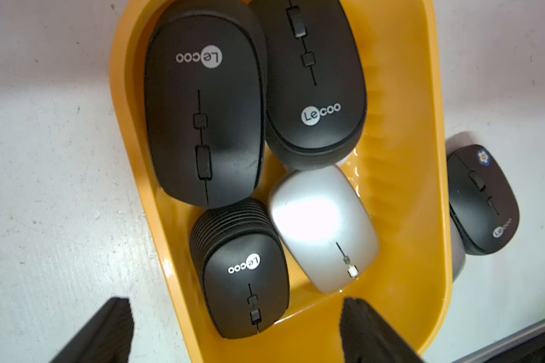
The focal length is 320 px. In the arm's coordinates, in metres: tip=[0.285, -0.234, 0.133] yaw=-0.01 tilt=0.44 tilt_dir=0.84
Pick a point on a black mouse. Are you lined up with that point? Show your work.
Black mouse: at (315, 78)
Spot straight below the gripper: (179, 193)
Error right in the image ≈ 0.062 m
Error up in the image ≈ 0.069 m
Image right, in the arm's axes = (cos(yaw), sin(yaw)) = (cos(-0.01), sin(-0.01)) = (1.000, -0.010)
Image up, in the arm's axes = (-sin(yaw), cos(yaw)) = (0.010, 1.000)
Move = error right * image right + error up * image up = 0.062 * (1.000, -0.010) + 0.069 * (0.010, 1.000) = (0.063, 0.068) m
Target = tip + move = (0.285, -0.234) + (0.063, 0.068) = (0.348, -0.166) m
Length of the move = sqrt(0.063^2 + 0.068^2) = 0.093 m
Lined up (within 0.02 m)? 0.093 >= 0.02, so no
